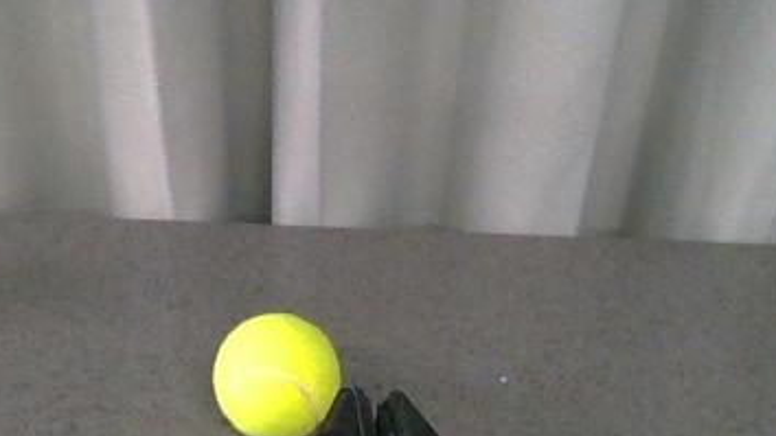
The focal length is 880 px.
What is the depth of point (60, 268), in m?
0.610
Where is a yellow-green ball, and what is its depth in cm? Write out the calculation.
Pixel: (279, 375)
Edges: (246, 435), (304, 320)
Apparent size = √((304 − 246)² + (435 − 320)²) = 129 px
Physical size ≈ 6.6 cm
Distance from the camera = focal length × physical size / apparent size = 880 × 6.6 / 129 = 45.0 cm
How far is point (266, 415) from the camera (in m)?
0.441
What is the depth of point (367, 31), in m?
0.583
